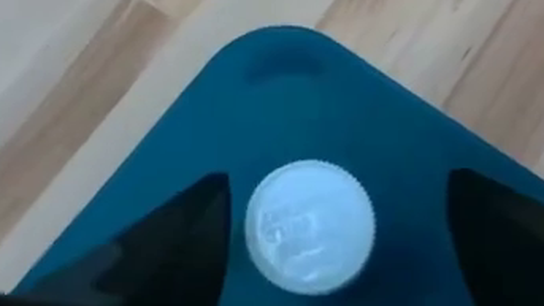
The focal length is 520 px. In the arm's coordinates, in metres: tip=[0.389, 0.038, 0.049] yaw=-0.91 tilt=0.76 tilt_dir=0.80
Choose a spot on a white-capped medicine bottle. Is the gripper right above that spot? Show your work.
White-capped medicine bottle: pixel (310, 227)
Where the gripper would land: (336, 192)
Gap right in the picture ≈ -0.005 m
Gap up in the picture ≈ -0.009 m
Picture right, in the arm's axes = (cos(yaw), sin(yaw)) = (cos(-0.91), sin(-0.91)) = (0.614, -0.790)
Picture up, in the arm's axes = (-sin(yaw), cos(yaw)) = (0.790, 0.614)
Move = gap right × picture right + gap up × picture up = -0.005 × (0.614, -0.790) + (-0.009) × (0.790, 0.614) = (-0.010, -0.002) m
Goal = tip + move = (0.389, 0.038) + (-0.010, -0.002) = (0.379, 0.036) m
Distance to move = √((-0.010)² + (-0.002)²) = 0.010 m
Lined up (within 0.02 m)? 0.010 < 0.02, so yes
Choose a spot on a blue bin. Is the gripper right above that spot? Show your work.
Blue bin: pixel (300, 84)
Where the gripper would land: (336, 192)
Gap right in the picture ≈ -0.007 m
Gap up in the picture ≈ 0.024 m
Picture right, in the arm's axes = (cos(yaw), sin(yaw)) = (cos(-0.91), sin(-0.91)) = (0.614, -0.790)
Picture up, in the arm's axes = (-sin(yaw), cos(yaw)) = (0.790, 0.614)
Move = gap right × picture right + gap up × picture up = -0.007 × (0.614, -0.790) + 0.024 × (0.790, 0.614) = (0.015, 0.020) m
Goal = tip + move = (0.389, 0.038) + (0.015, 0.020) = (0.404, 0.058) m
Distance to move = √(0.015² + 0.020²) = 0.025 m
Lined up (within 0.02 m)? 0.025 ≥ 0.02, so no
